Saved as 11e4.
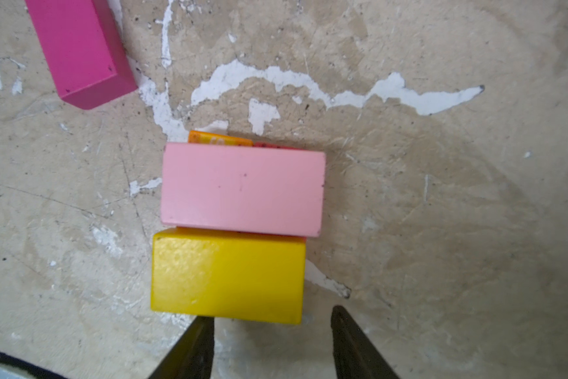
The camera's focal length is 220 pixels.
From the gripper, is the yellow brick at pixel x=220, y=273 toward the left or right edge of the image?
left

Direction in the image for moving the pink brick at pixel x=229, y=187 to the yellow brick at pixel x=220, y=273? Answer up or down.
down

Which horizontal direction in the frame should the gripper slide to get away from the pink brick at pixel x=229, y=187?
right

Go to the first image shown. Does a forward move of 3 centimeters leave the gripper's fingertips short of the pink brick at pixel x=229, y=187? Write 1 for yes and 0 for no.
0

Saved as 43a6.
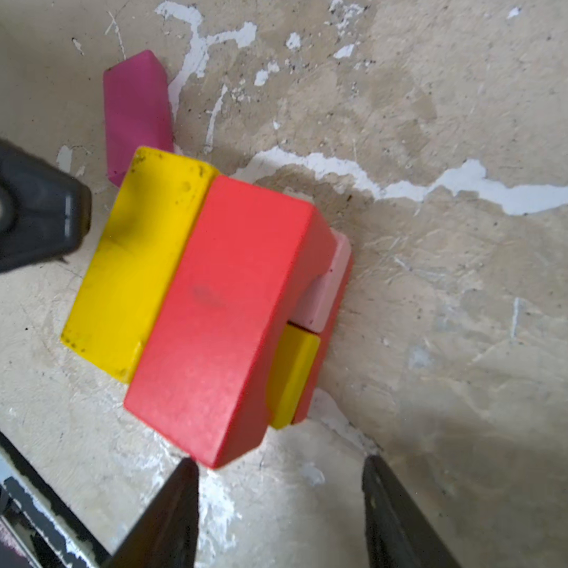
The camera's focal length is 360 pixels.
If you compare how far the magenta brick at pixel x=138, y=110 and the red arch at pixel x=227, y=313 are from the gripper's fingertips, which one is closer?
the red arch

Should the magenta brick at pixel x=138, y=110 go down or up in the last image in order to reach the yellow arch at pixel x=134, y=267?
down

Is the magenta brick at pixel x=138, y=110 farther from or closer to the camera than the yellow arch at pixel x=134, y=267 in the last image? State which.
farther

